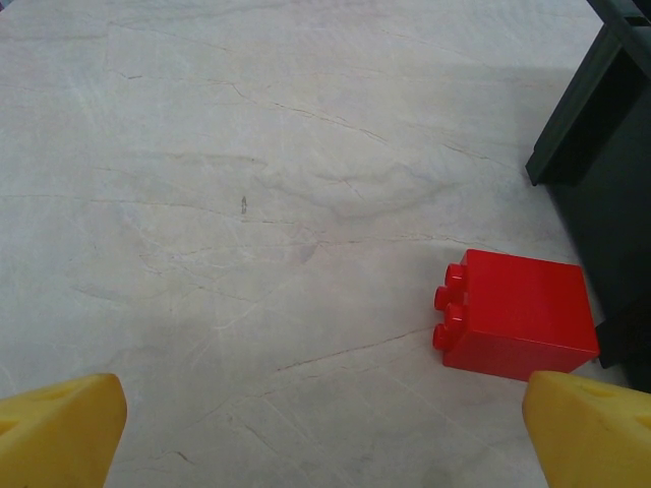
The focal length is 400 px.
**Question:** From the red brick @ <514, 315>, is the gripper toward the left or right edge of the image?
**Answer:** left

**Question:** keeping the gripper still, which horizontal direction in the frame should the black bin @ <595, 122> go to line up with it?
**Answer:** left

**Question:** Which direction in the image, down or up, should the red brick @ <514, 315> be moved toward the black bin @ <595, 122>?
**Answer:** up

